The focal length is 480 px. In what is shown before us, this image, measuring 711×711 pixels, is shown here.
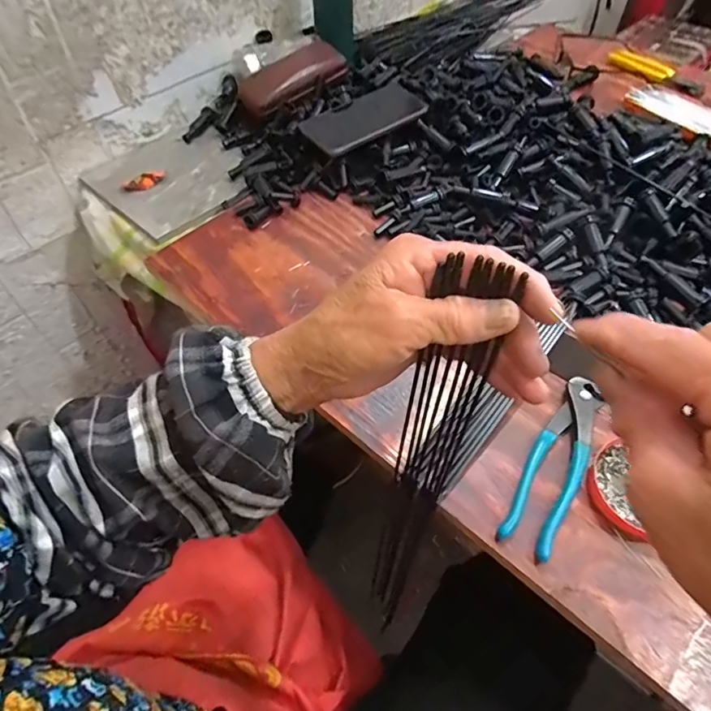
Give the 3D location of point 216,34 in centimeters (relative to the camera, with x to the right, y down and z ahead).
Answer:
(-20.7, -47.8, 71.7)

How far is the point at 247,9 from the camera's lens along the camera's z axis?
2.419 ft

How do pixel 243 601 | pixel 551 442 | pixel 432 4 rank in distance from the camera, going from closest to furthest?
pixel 551 442 < pixel 243 601 < pixel 432 4

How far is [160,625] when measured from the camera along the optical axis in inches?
18.01

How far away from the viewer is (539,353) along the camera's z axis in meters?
0.235

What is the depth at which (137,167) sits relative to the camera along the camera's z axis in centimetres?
70.0

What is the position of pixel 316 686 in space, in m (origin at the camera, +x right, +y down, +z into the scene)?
(-0.042, 0.362, 0.527)

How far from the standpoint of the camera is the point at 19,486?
0.255 metres

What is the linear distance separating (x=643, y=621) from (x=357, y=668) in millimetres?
348

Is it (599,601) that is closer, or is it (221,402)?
(221,402)

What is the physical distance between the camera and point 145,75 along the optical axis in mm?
684

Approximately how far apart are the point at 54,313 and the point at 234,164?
0.382 meters

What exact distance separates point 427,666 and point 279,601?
6.71 inches

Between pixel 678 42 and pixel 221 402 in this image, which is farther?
pixel 678 42

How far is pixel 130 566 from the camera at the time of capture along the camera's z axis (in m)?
0.281

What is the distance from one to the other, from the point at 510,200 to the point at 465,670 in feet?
1.689

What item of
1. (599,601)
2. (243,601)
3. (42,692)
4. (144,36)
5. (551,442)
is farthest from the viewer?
(144,36)

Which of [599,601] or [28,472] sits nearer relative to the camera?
[28,472]

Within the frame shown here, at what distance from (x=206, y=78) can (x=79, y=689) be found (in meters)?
0.790

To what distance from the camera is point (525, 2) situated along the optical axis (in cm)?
101.5

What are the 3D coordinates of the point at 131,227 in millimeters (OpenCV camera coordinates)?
(-290, -166, 625)

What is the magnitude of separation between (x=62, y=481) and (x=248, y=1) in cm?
77.0

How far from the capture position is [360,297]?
232mm
